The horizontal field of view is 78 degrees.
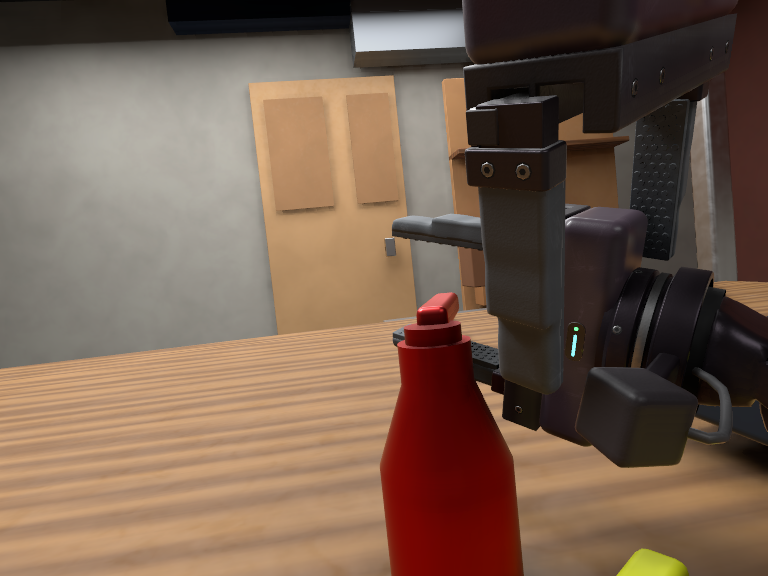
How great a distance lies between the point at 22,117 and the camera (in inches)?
124.54

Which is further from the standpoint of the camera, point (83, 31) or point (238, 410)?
point (83, 31)

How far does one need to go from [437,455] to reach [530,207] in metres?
0.125

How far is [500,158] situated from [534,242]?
0.025 meters

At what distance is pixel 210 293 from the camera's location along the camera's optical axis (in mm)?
3375

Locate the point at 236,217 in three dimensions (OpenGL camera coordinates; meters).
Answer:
(-1.053, 0.503, -3.377)

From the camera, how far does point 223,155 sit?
10.980 ft

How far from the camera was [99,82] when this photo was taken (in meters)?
3.218

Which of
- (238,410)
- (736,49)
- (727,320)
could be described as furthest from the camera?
(736,49)

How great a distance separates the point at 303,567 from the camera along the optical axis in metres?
0.274

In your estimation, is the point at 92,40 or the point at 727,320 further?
the point at 92,40

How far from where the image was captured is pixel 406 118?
351.0cm

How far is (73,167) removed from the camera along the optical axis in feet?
10.560

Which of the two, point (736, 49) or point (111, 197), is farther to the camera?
point (736, 49)

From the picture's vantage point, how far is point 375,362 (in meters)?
0.812

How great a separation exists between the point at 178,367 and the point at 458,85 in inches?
90.50

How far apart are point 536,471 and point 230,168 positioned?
337.7 centimetres

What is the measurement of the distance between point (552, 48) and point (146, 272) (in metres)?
3.616

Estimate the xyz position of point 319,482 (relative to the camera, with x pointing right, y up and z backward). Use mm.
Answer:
(-52, -157, -381)

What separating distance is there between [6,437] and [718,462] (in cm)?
76.5

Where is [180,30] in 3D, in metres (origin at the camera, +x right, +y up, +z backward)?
(-1.383, 1.750, -3.214)

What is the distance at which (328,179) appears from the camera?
3369mm

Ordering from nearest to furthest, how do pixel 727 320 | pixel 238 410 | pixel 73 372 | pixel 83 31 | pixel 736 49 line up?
pixel 727 320 → pixel 238 410 → pixel 73 372 → pixel 83 31 → pixel 736 49
